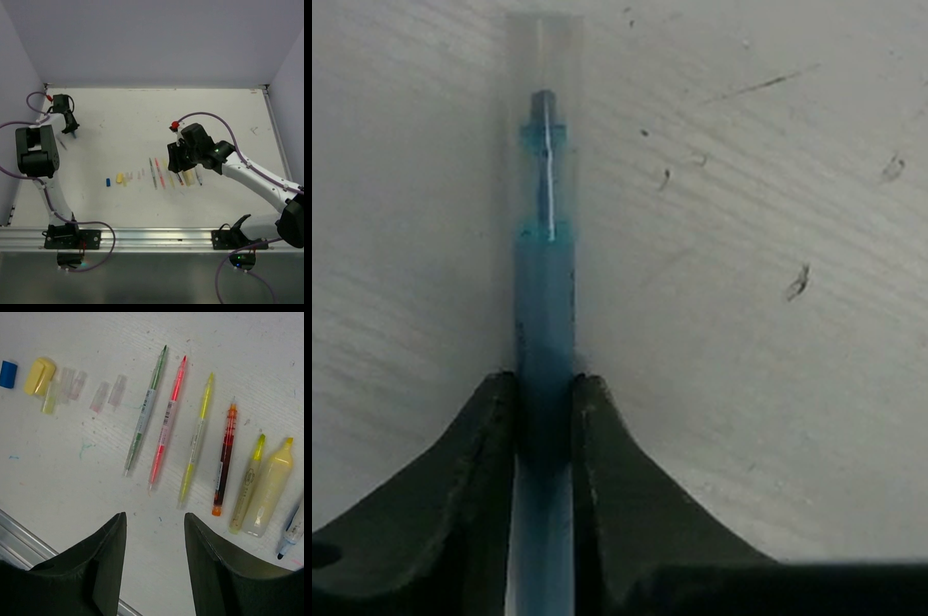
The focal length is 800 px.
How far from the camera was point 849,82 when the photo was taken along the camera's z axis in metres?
0.142

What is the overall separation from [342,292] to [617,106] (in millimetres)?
60

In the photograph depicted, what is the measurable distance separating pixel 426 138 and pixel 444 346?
38 mm

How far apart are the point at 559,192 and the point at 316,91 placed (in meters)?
0.045

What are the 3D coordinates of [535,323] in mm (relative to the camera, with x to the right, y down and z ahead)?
(-15, 3, 143)

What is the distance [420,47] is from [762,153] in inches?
2.48

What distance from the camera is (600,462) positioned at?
102 mm

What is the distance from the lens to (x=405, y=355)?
14.7 cm

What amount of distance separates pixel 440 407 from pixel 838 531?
0.083m

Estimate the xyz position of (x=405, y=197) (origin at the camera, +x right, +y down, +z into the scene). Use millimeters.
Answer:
(-38, -19, 140)

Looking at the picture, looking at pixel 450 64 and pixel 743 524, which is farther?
pixel 743 524

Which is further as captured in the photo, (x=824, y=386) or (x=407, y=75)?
(x=824, y=386)

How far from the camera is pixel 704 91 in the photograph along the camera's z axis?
0.460ft

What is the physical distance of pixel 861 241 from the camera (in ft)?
0.491

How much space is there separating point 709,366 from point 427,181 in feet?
0.204

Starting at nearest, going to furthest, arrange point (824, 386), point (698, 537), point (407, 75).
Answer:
point (698, 537)
point (407, 75)
point (824, 386)

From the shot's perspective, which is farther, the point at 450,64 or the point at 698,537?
the point at 450,64

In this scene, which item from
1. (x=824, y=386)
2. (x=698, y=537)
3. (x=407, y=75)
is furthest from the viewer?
(x=824, y=386)

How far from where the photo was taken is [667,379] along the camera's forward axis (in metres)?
0.153

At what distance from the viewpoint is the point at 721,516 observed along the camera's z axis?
0.161 meters

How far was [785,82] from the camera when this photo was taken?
0.141 meters

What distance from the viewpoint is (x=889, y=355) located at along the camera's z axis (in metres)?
0.156

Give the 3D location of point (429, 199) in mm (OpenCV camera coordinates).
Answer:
(-34, -19, 140)
